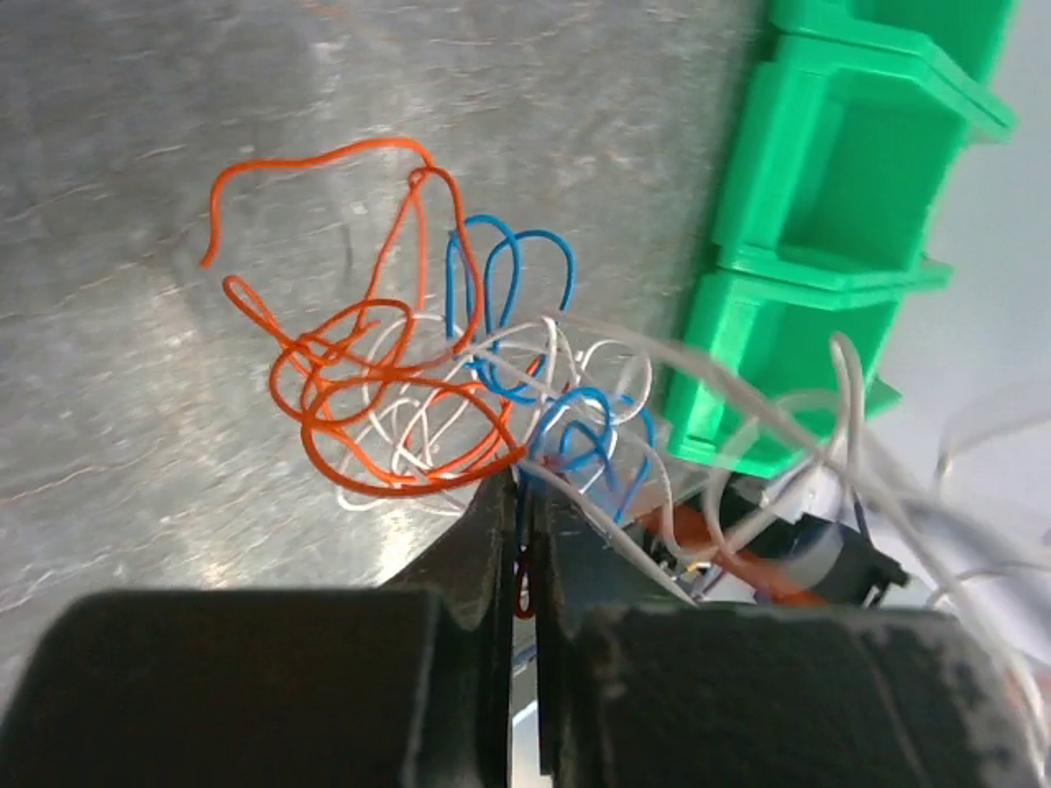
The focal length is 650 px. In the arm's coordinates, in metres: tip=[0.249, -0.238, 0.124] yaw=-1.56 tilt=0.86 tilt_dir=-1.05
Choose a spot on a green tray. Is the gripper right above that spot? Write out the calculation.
Green tray: pixel (851, 135)
Where the gripper would land: (297, 347)
Gap right in the image ≈ 0.424 m
Gap up in the image ≈ 0.036 m
Image right, in the arm's axes = (cos(yaw), sin(yaw)) = (cos(-1.56), sin(-1.56)) = (0.011, -1.000)
Image up, in the arm's axes = (-sin(yaw), cos(yaw)) = (1.000, 0.011)
Move = gap right × image right + gap up × image up = 0.424 × (0.011, -1.000) + 0.036 × (1.000, 0.011) = (0.041, -0.424) m
Goal = tip + move = (0.249, -0.238) + (0.041, -0.424) = (0.290, -0.662) m
Length of the move = √(0.041² + (-0.424)²) = 0.426 m
Lined up (within 0.02 m)? 0.426 ≥ 0.02, so no
